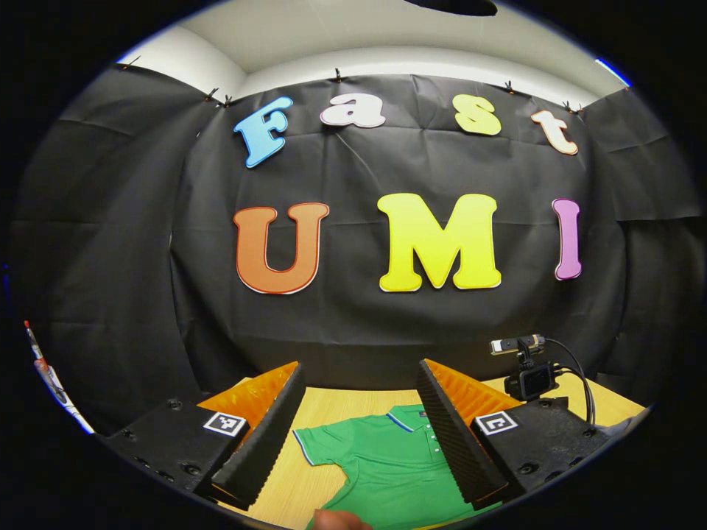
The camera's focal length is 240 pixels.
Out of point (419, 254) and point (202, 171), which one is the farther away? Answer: Point (202, 171), by depth.
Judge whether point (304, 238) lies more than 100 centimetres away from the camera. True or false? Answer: false
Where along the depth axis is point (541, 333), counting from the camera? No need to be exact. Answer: Maybe 51 centimetres.
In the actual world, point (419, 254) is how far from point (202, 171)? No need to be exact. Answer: Looks like 82 centimetres.
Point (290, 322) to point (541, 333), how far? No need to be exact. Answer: Roughly 74 centimetres.
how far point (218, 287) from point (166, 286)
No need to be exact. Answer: Roughly 21 centimetres in a straight line.
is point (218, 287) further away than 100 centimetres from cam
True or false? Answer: false
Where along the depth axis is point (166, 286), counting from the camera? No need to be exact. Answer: Depth: 59 centimetres.
